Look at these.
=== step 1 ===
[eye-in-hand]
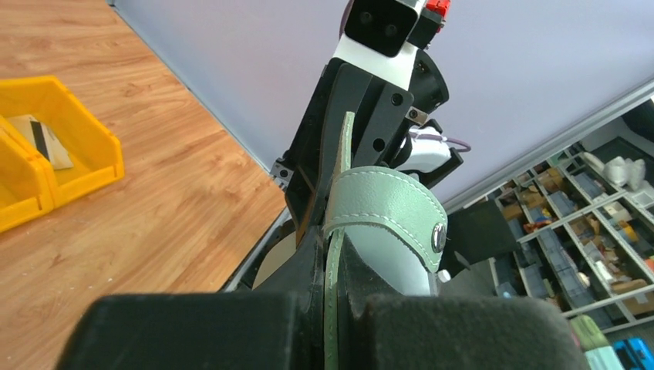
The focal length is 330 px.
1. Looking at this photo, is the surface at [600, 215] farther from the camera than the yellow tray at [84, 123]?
yes
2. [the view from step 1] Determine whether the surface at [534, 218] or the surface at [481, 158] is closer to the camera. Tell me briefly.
Pretty sure it's the surface at [481, 158].
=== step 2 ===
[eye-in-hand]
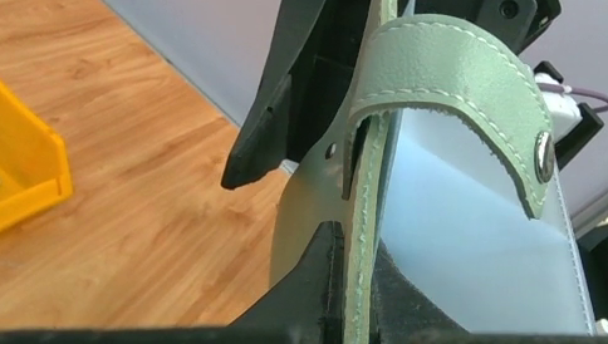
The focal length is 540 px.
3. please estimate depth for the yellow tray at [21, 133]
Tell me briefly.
I'd estimate 24.2 in.
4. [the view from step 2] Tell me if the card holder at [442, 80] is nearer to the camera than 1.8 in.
no
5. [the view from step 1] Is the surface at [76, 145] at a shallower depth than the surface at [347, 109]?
no
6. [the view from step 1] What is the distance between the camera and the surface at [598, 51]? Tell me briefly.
I'd say 26.6 in.
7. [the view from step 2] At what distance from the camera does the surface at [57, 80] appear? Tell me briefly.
Maybe 30.5 in.
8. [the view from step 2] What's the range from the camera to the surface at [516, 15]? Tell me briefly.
Around 8.3 in.
